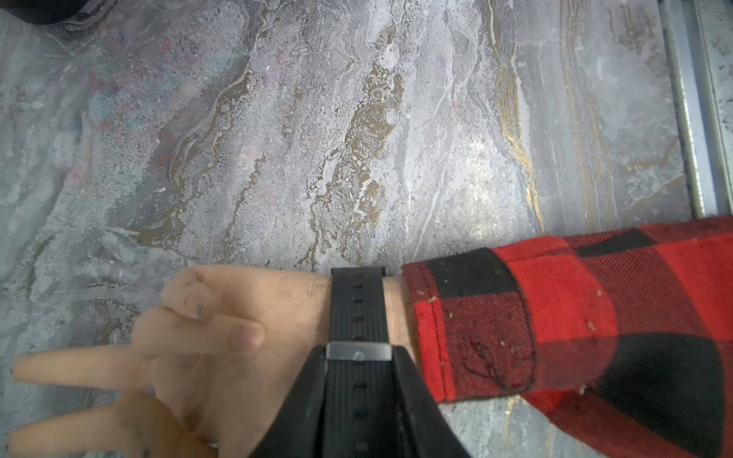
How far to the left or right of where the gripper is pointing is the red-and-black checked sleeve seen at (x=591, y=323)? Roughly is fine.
0.09 metres to the right

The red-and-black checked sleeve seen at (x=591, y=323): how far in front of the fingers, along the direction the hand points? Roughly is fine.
0.01 metres

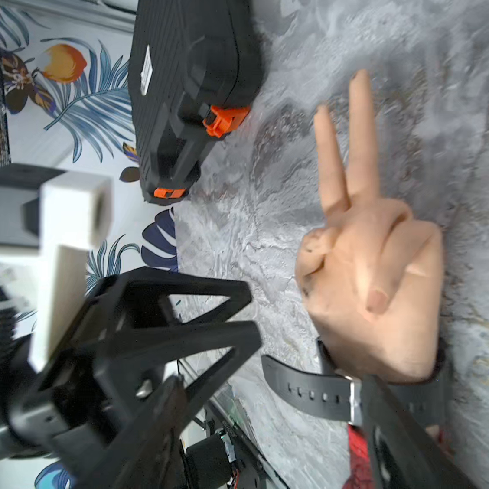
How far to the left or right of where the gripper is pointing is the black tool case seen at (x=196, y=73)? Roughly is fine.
0.08 metres to the left

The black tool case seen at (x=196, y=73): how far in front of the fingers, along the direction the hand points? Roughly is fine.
0.26 metres

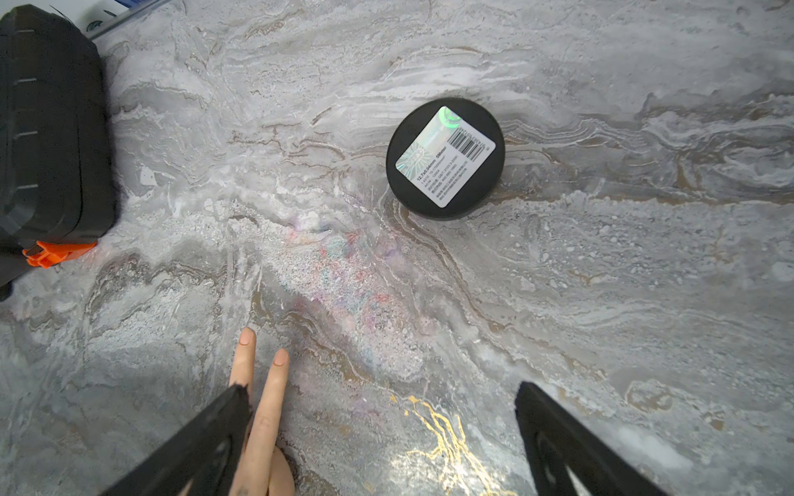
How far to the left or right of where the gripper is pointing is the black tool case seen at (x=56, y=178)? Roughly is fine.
0.34 metres to the left

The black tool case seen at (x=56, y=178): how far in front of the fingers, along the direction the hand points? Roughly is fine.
0.22 metres

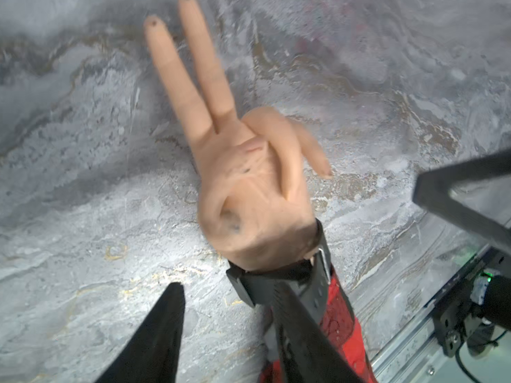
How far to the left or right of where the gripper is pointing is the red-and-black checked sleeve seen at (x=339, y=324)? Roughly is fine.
0.08 metres to the right

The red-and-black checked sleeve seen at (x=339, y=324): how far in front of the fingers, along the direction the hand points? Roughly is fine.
0.03 metres

